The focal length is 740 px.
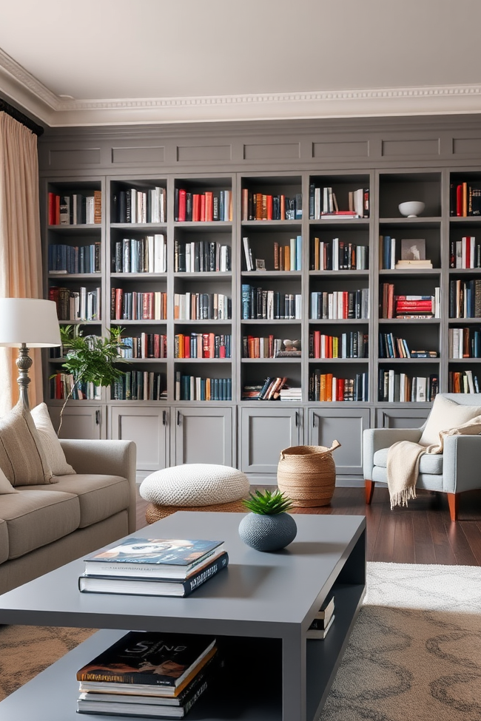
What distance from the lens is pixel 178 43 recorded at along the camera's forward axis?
5.18 metres

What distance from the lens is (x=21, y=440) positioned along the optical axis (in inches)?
134

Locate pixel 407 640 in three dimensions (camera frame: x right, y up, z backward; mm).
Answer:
(533, -895, -2289)

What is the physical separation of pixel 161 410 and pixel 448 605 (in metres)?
3.93

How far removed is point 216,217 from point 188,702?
514 centimetres

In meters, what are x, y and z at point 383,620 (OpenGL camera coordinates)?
(0.50, -0.90, -2.50)

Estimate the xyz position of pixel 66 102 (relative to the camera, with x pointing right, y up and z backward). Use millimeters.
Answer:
(-1400, 2073, -6299)

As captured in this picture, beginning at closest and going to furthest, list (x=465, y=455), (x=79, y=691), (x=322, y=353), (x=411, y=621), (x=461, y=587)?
1. (x=79, y=691)
2. (x=411, y=621)
3. (x=461, y=587)
4. (x=465, y=455)
5. (x=322, y=353)

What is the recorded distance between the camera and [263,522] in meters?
2.13

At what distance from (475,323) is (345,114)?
1.97 metres

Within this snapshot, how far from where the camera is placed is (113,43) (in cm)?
520

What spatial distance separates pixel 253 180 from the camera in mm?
6363

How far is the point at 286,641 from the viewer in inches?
58.1

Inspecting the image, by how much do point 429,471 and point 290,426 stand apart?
159cm

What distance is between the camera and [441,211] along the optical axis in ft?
19.9

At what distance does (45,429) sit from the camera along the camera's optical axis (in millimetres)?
3739

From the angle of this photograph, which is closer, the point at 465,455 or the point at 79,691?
the point at 79,691

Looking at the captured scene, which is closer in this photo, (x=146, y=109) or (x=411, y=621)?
(x=411, y=621)

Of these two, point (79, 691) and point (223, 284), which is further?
point (223, 284)

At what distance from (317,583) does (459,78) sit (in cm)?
487

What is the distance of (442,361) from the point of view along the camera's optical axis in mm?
5925

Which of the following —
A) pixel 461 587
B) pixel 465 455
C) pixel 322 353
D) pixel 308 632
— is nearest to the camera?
pixel 308 632

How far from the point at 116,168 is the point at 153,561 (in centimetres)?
518
